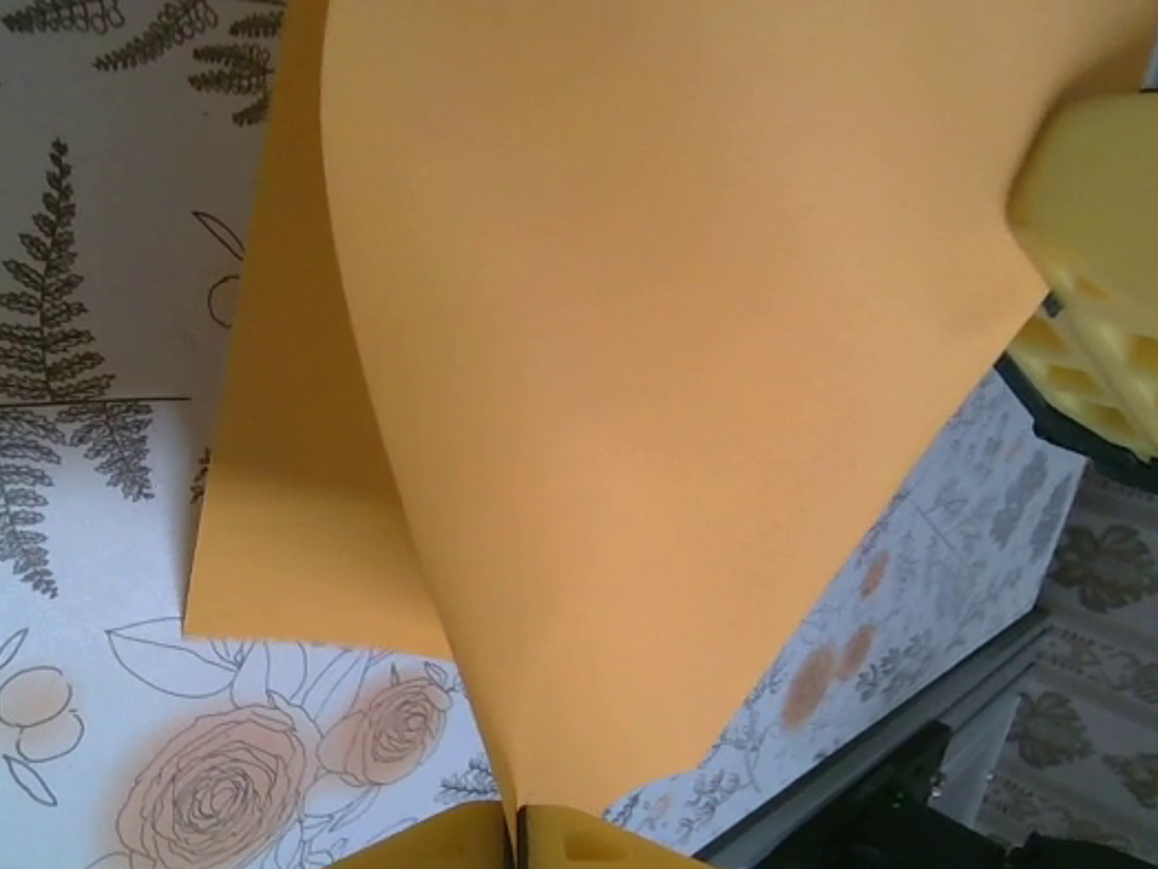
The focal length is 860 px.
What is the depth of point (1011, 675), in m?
0.61
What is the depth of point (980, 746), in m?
0.61
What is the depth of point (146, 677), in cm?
14.1
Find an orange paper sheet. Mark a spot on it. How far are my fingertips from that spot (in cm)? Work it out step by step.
Where the fingertips would meet: pixel (514, 847), depth ≈ 9.4 cm
Orange paper sheet: pixel (655, 277), depth ≈ 9.5 cm
Ahead = object depth − fingertip depth = 9.5 − 9.4 = 0.1 cm
Right of the fingertips ≈ 1.6 cm
Down from the fingertips ≈ -6.2 cm
Distance = √(ahead² + right² + down²) = √(0.1² + 1.6² + (-6.2)²) = 6.4 cm
